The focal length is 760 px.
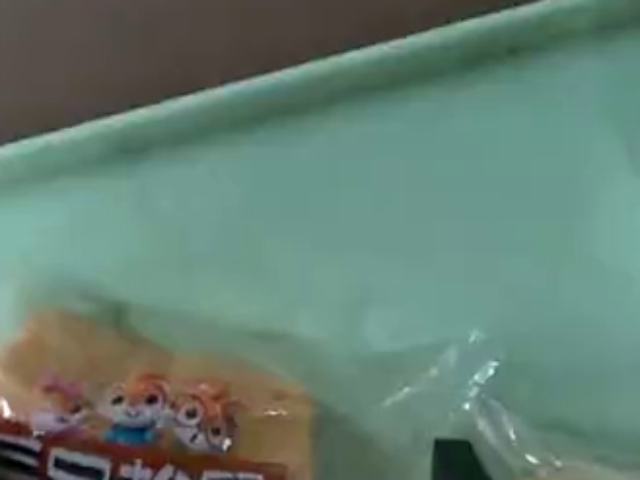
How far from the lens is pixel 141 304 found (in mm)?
183

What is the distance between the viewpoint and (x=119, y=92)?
0.553 ft

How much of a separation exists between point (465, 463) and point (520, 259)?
65mm

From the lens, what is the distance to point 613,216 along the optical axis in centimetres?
17.9

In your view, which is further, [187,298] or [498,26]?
[187,298]

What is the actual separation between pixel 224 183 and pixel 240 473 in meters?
0.064

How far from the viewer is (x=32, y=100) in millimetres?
169

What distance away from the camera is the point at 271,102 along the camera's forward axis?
0.547 ft

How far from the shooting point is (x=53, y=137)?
166mm

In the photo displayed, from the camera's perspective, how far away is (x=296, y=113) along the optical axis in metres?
0.169

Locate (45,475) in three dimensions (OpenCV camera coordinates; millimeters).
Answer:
(-52, 45, 140)

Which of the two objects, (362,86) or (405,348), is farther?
(405,348)

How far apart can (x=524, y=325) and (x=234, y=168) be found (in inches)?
3.12

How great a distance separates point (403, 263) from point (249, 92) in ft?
0.178

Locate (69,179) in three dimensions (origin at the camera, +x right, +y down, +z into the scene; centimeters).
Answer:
(-5.9, -1.4, 17.2)

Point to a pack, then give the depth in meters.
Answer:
(139,477), 0.143 meters

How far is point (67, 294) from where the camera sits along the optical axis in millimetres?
182
